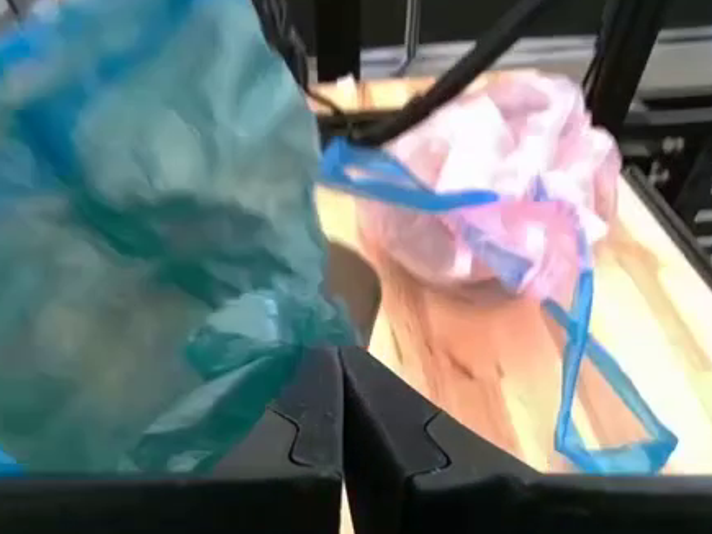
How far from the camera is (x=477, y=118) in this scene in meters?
0.472

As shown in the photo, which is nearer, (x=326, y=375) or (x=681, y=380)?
(x=326, y=375)

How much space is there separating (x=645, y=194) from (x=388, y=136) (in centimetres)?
25.8

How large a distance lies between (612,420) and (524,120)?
25.2 centimetres

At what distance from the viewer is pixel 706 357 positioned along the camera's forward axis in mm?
411

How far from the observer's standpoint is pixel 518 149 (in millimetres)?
449

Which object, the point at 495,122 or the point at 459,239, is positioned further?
the point at 495,122

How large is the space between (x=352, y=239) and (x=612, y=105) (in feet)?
1.019

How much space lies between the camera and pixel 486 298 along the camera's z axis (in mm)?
439

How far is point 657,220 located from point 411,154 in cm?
24.8

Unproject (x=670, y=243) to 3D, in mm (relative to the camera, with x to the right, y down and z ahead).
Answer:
(275, -21, 501)

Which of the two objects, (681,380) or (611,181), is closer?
(681,380)

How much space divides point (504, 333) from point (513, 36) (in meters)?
0.289

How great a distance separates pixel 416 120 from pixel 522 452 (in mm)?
353

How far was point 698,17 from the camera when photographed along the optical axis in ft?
8.347

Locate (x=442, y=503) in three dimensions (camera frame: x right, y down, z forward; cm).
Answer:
(0.8, 2.3, 5.2)

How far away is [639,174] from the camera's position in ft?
1.886

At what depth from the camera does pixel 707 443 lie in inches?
14.29

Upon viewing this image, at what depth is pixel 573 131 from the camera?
0.472 meters

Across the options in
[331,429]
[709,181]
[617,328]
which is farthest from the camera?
[709,181]

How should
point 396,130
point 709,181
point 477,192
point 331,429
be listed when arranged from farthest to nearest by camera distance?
point 709,181
point 396,130
point 477,192
point 331,429

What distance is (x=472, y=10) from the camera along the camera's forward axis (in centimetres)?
243.9

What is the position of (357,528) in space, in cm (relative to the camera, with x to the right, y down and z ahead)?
(0.0, 4.2, 8.4)
